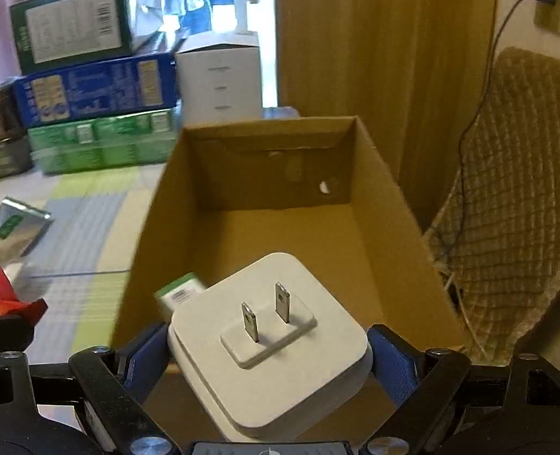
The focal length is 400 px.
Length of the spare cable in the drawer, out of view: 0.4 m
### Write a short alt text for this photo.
Gripper holding a white plug over an open box

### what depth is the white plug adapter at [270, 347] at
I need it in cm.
11.2

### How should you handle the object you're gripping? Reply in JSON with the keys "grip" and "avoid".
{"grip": "hold it firmly by the sides of its body", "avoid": "pressing on or bending the metal prongs"}

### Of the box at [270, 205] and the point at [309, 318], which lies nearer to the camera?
point at [309, 318]

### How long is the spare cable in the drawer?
0.4 m

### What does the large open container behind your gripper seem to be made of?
It seems to be made of brown cardboard.

